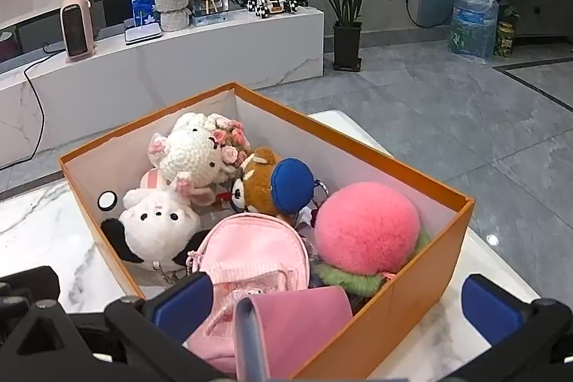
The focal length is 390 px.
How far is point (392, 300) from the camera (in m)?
0.22
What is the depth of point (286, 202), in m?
0.33
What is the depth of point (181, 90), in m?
1.42
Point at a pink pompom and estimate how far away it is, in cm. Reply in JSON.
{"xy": [367, 229], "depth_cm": 27.9}
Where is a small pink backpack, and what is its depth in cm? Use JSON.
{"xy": [251, 253], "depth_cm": 28.5}
